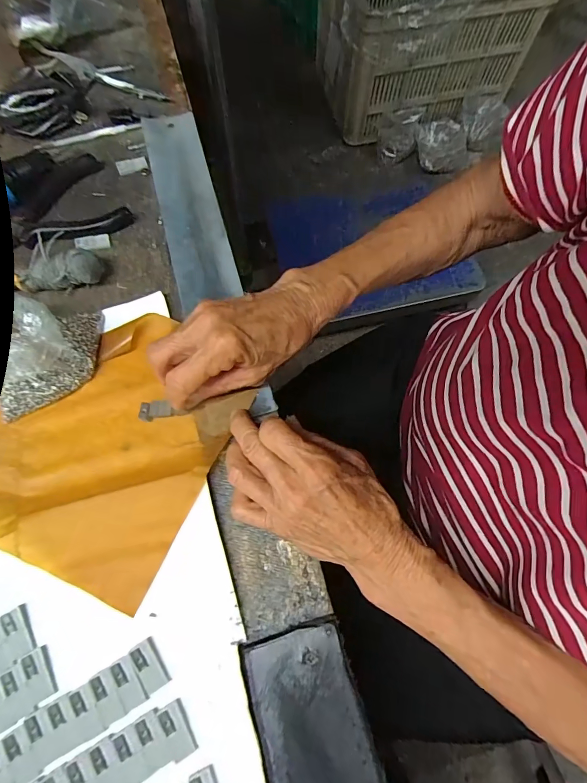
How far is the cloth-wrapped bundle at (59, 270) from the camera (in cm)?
31.7
